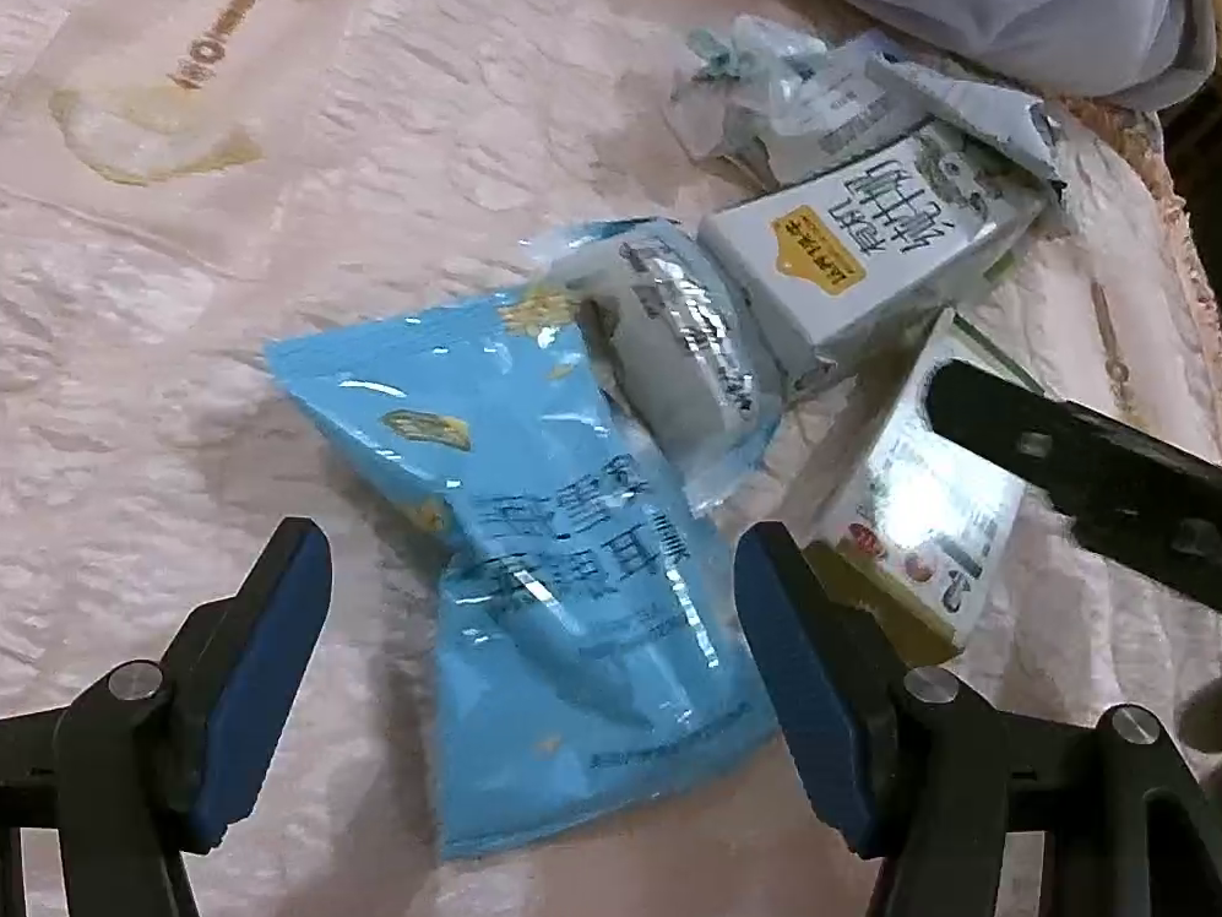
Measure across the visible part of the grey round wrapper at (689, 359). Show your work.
Actual size ≈ 7.3 cm
Endpoints: (590, 226), (760, 455)
Apparent size = √((760 - 590)² + (455 - 226)²) = 285 px
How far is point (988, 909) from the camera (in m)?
0.043
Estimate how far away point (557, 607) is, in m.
0.136
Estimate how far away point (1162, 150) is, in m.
0.354
